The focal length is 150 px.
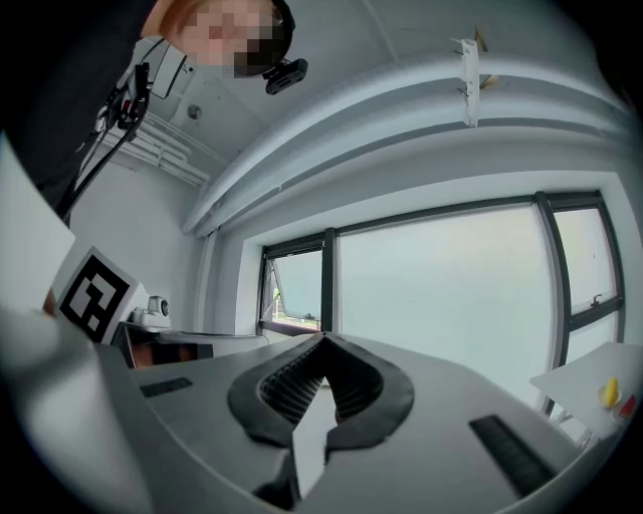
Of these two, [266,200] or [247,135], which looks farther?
[247,135]

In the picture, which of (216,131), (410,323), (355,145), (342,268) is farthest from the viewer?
(216,131)

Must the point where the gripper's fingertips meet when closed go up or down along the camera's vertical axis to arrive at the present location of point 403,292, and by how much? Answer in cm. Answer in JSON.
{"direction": "down", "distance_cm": 19.4}

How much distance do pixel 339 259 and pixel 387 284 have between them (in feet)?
1.388

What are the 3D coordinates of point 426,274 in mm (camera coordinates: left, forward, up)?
(-674, 892, -122)

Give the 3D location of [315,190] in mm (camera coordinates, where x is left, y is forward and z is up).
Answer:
(63, 1100, 501)

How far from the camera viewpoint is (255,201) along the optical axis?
1286 millimetres

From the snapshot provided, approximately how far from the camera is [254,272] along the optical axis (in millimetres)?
1590

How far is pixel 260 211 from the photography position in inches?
56.79

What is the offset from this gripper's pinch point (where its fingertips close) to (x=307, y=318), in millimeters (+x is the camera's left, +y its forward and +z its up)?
(166, 1432, -611)

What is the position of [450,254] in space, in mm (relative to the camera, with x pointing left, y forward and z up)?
(-829, 832, 11)

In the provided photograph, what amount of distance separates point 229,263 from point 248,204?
76.7 centimetres

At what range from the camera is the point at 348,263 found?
120.8 centimetres

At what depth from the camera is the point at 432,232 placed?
920 mm

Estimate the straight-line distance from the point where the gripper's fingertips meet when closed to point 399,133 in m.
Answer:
0.924

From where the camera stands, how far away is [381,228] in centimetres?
111.7

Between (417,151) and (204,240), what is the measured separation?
273.8 centimetres

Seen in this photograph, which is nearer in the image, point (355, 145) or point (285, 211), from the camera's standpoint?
point (355, 145)

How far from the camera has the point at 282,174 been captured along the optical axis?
0.903 meters

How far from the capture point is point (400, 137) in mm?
659

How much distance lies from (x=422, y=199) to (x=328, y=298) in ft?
3.080

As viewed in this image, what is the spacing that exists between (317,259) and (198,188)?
7.214ft

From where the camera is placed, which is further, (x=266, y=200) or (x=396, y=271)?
(x=266, y=200)

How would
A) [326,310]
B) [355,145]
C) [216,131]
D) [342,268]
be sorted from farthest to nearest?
[216,131] > [342,268] > [326,310] > [355,145]

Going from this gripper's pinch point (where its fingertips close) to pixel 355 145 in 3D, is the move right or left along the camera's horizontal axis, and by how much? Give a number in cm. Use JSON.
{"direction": "right", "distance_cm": 17.2}

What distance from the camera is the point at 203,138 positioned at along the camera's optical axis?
156.1cm

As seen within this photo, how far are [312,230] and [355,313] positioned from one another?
76.8cm
